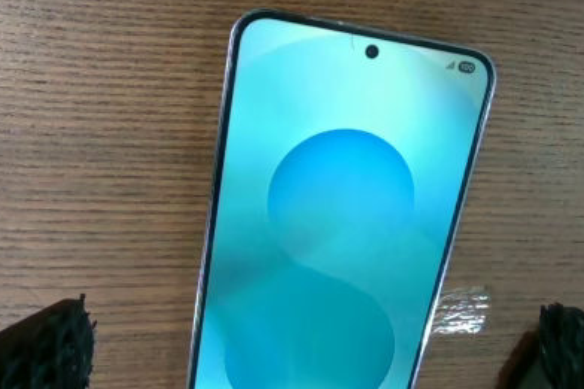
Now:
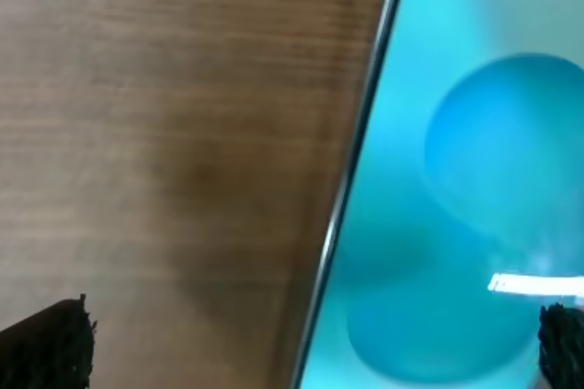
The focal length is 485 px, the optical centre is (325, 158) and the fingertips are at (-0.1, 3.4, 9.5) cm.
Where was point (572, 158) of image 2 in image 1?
[390, 207]
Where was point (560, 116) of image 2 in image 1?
[374, 174]
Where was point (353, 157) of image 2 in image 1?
[213, 210]
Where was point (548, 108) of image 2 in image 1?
[363, 168]
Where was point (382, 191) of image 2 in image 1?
[238, 241]
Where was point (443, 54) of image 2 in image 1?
[275, 132]
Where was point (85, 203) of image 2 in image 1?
out of view
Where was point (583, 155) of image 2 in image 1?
[398, 204]
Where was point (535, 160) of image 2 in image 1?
[361, 210]
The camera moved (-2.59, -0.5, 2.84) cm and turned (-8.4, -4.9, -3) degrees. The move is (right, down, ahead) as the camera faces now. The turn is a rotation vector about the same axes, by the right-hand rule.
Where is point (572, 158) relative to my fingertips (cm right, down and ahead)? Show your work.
In image 1: (390, 207)
Lens distortion: small
Corrected for the turn = (390, 207) rotated by (8.4, 4.9, 3) degrees = (432, 140)
Parallax in x = 432 - 572 = -140 px
Pixels from centre = 432 - 325 = 107 px
Depth = (focal length * move right - pixels from centre * move ahead) / parallax = (485 * (-2.59) - 107 * 2.84) / (-140) = (-1256.15 - 303.88) / (-140) = -1560.03 / (-140) = 11.1 cm
Right of the camera = (x - centre x) * depth / focal length = (572 - 325) * 11.1 / 485 = 5.7 cm
Down from the camera = (y - centre y) * depth / focal length = (158 - 158) * 11.1 / 485 = 0.0 cm
From the fingertips = (right, down, depth) - fingertips = (5.7, 0.0, 11.1) - (-0.1, 3.4, 9.5) = (5.8, -3.4, 1.6) cm
If I closed now, would that point be between the fingertips? no
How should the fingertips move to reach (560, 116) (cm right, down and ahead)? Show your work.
In image 1: (374, 174)
Lens distortion: small
Corrected for the turn = (374, 174) rotated by (8.4, 4.9, 3) degrees = (418, 106)
Parallax in x = 418 - 560 = -142 px
Pixels from centre = 418 - 325 = 93 px
Depth = (focal length * move right - pixels from centre * move ahead) / parallax = (485 * (-2.59) - 93 * 2.84) / (-142) = (-1256.15 - 264.12) / (-142) = -1520.27 / (-142) = 10.7 cm
Right of the camera = (x - centre x) * depth / focal length = (560 - 325) * 10.7 / 485 = 5.2 cm
Down from the camera = (y - centre y) * depth / focal length = (116 - 158) * 10.7 / 485 = -0.9 cm
From the fingertips = (right, down, depth) - fingertips = (5.2, -0.9, 10.7) - (-0.1, 3.4, 9.5) = (5.3, -4.3, 1.2) cm
If I closed now, would that point be between the fingertips? no
